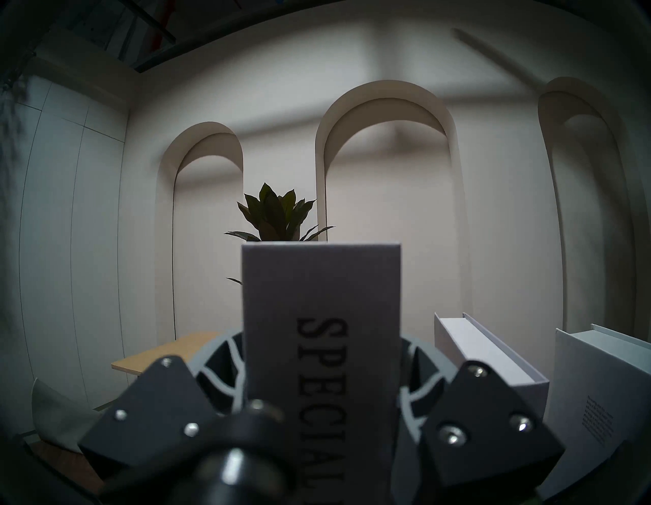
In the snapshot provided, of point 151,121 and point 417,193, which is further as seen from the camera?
point 151,121

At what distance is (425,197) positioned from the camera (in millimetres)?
1448

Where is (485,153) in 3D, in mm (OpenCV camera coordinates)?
(866, -524, 1202)

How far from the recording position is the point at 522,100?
45.16 inches

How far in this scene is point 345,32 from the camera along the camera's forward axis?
1.437 metres

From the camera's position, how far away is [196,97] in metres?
1.712

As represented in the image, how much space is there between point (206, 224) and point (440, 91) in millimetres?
1795

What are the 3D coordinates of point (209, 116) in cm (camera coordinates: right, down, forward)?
(-80.8, -97.7, 166.6)

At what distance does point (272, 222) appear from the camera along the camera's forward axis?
1210mm

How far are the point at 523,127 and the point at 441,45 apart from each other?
0.701 m

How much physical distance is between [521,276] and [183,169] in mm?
2427

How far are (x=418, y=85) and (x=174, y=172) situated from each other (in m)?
1.909

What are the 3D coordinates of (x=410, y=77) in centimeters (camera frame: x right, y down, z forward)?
(51.8, -101.9, 132.0)

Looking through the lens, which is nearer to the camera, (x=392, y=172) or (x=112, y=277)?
(x=392, y=172)

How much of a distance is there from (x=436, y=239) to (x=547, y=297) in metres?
0.654

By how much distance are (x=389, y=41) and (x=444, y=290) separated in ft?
5.134

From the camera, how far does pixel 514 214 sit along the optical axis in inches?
45.39

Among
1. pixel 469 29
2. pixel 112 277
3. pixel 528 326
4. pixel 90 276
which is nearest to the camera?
pixel 528 326

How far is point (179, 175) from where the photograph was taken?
1944mm

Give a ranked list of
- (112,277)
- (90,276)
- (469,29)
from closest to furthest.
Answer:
(469,29) → (90,276) → (112,277)

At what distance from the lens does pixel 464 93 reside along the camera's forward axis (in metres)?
1.238

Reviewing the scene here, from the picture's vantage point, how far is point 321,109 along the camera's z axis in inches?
57.04

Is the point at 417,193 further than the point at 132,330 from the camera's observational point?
No
